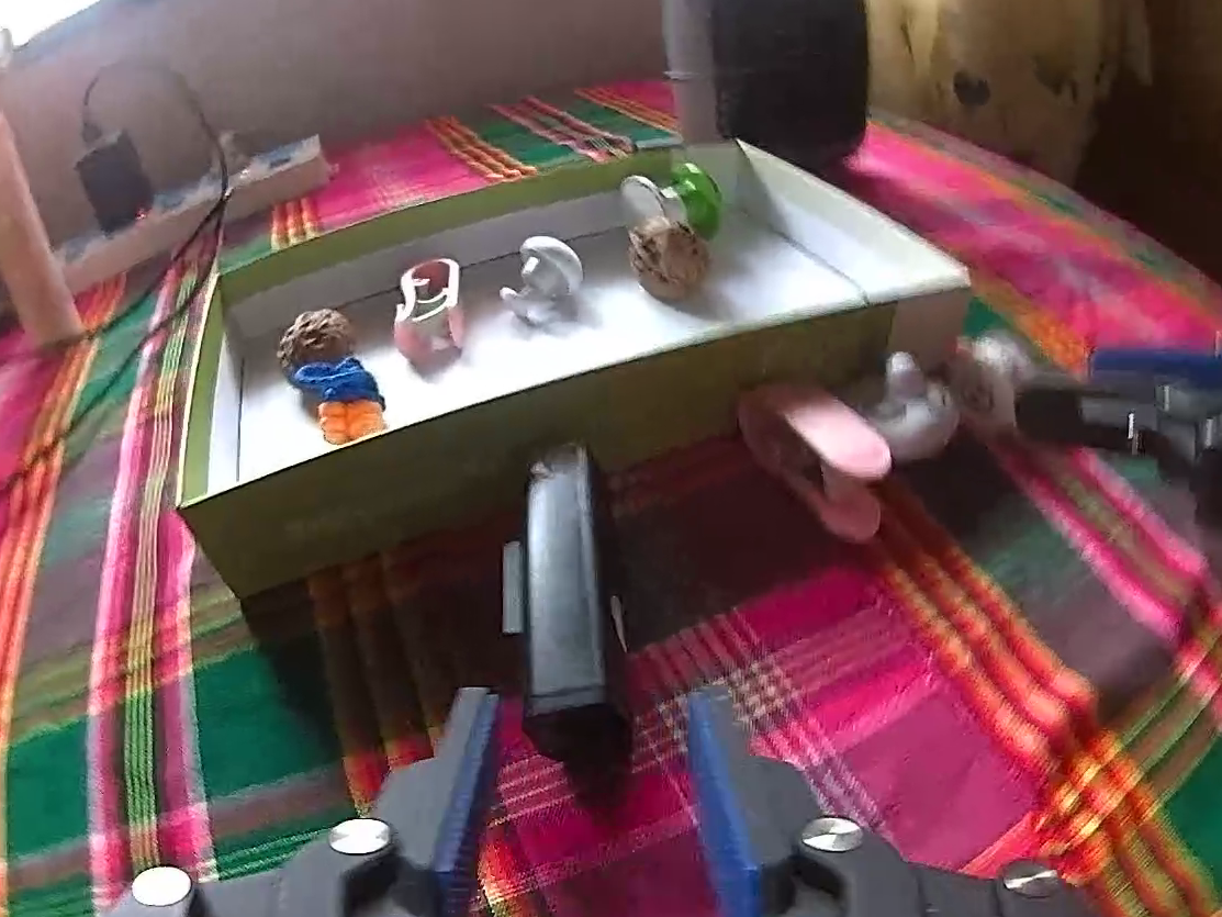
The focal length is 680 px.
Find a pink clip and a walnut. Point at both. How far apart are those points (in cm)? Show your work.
Pink clip: pixel (802, 431), depth ≈ 15.8 cm
Walnut: pixel (668, 257), depth ≈ 22.6 cm
Gap in the image plane ≈ 7.7 cm
Depth gap = 22.6 − 15.8 = 6.8 cm
Straight-line distance = √(gap in the image plane² + depth gap²) = √(7.7² + 6.8²) = 10.3 cm
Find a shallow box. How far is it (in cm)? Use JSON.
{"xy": [674, 376], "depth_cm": 16.5}
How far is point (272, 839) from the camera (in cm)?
12.3
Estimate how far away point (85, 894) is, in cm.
11.0
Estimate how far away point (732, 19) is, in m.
0.263
